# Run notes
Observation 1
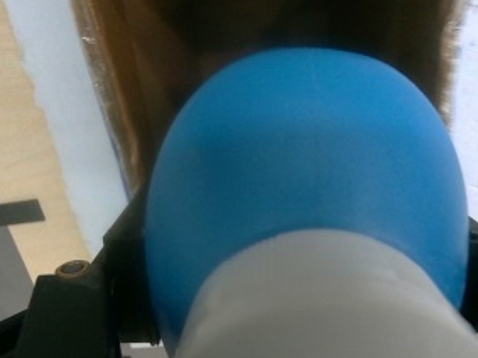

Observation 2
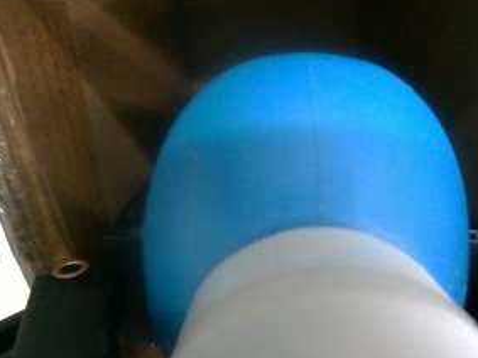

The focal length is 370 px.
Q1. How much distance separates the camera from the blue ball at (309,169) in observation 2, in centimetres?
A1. 7.2 centimetres.

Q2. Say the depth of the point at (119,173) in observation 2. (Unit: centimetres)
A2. 8.8 centimetres.

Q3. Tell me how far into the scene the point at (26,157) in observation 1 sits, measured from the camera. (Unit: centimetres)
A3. 30.8 centimetres.

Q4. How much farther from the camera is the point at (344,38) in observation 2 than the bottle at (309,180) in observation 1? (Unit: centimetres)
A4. 12.1 centimetres.

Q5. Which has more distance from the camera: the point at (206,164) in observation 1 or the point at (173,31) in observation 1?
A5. The point at (173,31) in observation 1.

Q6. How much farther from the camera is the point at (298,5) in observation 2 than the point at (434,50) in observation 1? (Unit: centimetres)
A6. 9.0 centimetres.

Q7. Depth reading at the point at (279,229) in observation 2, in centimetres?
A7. 7.2 centimetres.

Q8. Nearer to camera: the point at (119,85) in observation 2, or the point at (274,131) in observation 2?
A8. The point at (274,131) in observation 2.

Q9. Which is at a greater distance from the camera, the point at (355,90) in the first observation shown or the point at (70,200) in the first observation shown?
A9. The point at (70,200) in the first observation shown.

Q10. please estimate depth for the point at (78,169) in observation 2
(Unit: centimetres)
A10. 7.2 centimetres.

